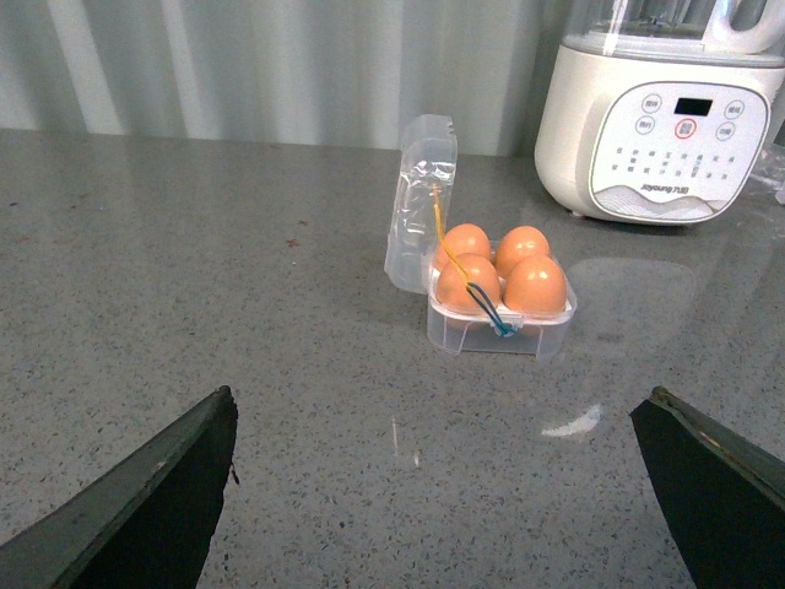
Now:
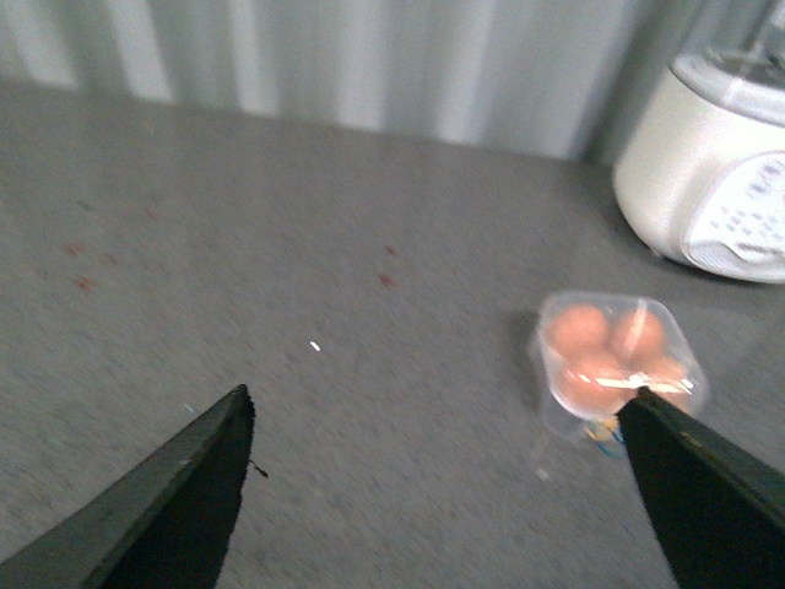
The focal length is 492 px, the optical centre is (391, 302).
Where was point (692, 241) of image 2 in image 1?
[597, 186]
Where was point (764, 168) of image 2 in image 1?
[645, 102]
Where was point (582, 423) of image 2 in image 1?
[461, 330]
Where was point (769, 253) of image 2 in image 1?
[673, 191]
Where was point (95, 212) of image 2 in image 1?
[29, 216]
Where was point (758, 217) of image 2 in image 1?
[653, 154]
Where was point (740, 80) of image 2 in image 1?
[615, 34]
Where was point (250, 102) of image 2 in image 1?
[196, 129]
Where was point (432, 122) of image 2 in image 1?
[368, 134]
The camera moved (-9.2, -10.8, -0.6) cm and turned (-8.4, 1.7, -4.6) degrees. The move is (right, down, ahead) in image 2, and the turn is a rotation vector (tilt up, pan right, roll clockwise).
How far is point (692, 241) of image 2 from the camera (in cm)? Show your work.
Match in image 1: (597, 186)
Lens distortion: small
Corrected for the turn = (597, 186) rotated by (8.4, -1.7, 4.6) degrees = (601, 126)
Disparity in y = 126 - 241 = -115 px
Pixels from centre = 126 - 302 = -176 px
Depth = (focal length * move down - pixels from centre * move ahead) / disparity = (492 * (-10.8) - (-176) * (-0.6)) / (-115) = (-5313.6 - 105.6) / (-115) = -5419.2 / (-115) = 47.1 cm
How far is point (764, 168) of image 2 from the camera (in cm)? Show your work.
Match in image 1: (645, 102)
Lens distortion: small
Corrected for the turn = (645, 102) rotated by (8.4, -1.7, 4.6) degrees = (663, 39)
Disparity in y = 39 - 168 = -129 px
Pixels from centre = 39 - 302 = -263 px
Depth = (focal length * move down - pixels from centre * move ahead) / disparity = (492 * (-10.8) - (-263) * (-0.6)) / (-129) = (-5313.6 - 157.8) / (-129) = -5471.4 / (-129) = 42.4 cm
